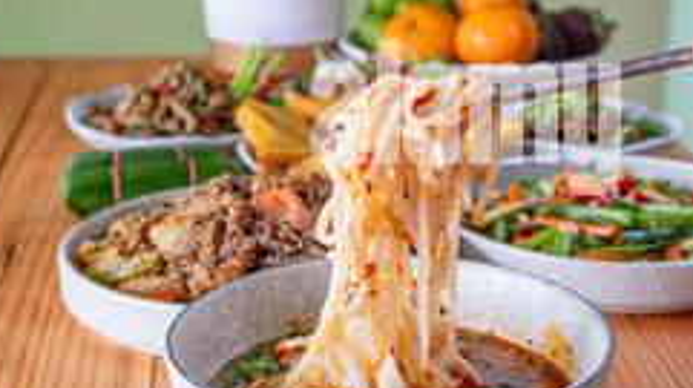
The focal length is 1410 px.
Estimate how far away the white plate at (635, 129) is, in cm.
194.0
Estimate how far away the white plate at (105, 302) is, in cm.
125.8
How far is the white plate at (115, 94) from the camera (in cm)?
186.6
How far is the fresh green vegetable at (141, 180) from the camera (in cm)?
161.6
